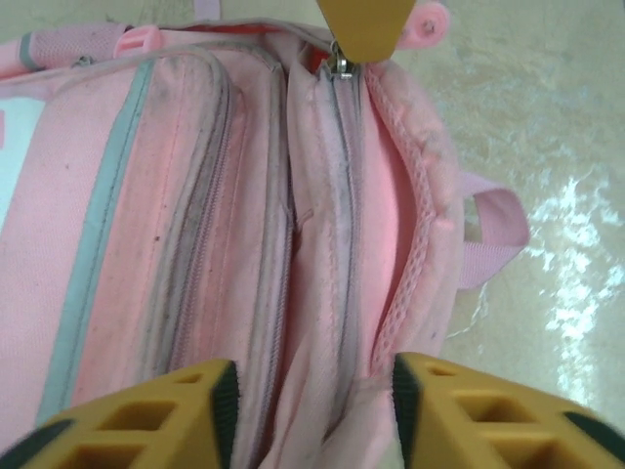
the spot at pixel <502, 323> depth: 21.5 cm.
measured depth of the spot at pixel <569, 28>: 27.0 cm.
depth of the spot at pixel <581, 389>: 19.8 cm.
